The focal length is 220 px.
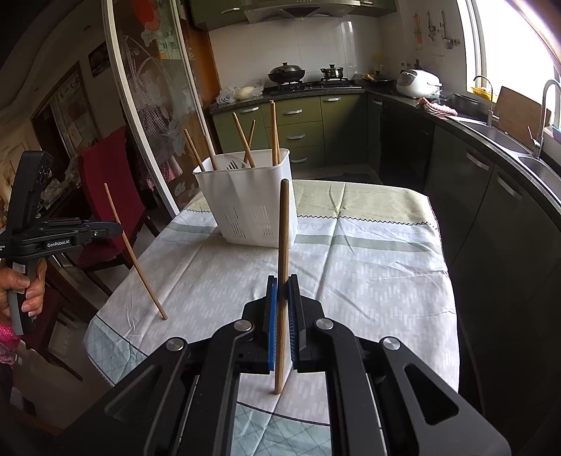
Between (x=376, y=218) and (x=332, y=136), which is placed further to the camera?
(x=332, y=136)

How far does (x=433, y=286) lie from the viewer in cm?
25.4

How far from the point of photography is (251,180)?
28.1cm

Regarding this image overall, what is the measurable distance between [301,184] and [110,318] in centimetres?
52.3

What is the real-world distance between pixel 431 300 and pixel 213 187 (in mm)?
361

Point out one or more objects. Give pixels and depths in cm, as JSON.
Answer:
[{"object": "desk", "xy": [368, 263], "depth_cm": 31.4}]

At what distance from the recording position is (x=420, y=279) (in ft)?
0.88

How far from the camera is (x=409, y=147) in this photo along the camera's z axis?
100.2cm

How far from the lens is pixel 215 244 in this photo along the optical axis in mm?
408

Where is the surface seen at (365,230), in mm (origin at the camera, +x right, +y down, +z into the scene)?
(156, -2, 366)

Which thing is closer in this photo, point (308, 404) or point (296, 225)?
point (308, 404)

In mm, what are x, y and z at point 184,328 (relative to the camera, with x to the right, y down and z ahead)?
(-142, 147, 281)

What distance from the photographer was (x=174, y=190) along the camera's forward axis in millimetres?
987

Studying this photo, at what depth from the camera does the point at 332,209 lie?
16.75 inches

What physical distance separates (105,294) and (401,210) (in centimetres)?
190.5

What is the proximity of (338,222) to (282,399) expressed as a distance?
308mm

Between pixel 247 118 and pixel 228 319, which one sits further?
pixel 247 118

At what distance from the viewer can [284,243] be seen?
0.13m
